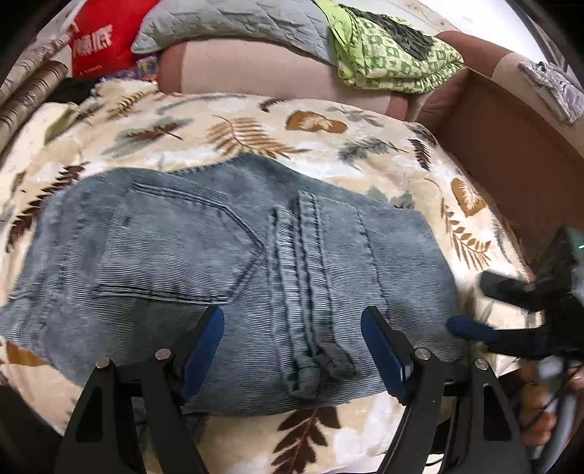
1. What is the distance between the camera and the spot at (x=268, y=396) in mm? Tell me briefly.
The spot at (x=268, y=396) sits about 107 mm away.
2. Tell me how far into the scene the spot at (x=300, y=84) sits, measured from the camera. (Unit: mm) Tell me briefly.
494 mm or so.
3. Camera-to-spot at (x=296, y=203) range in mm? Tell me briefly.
Somewhere near 213 mm.
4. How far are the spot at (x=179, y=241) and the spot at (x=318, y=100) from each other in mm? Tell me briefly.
Just about 578 mm.
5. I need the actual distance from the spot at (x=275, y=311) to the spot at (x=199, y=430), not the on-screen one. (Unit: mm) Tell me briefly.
Close to 103 mm.
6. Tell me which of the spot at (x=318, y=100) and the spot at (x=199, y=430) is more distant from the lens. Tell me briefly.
The spot at (x=318, y=100) sits farther back.
